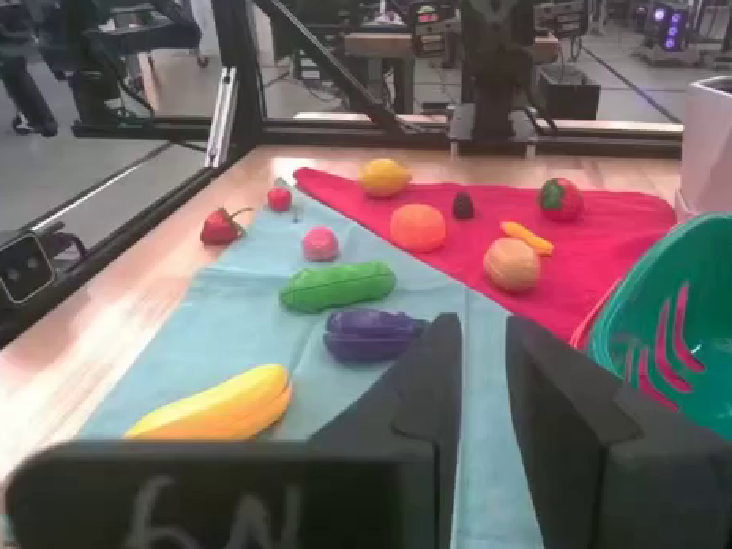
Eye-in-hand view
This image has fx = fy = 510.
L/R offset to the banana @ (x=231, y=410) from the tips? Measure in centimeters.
11.7 centimeters to the left
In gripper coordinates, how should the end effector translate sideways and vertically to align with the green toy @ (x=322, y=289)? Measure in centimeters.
9.3 centimeters to the left, then 9.6 centimeters down
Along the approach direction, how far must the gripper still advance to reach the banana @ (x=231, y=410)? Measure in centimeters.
13.0 centimeters
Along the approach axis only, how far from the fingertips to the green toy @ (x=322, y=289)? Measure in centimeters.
25.9 centimeters
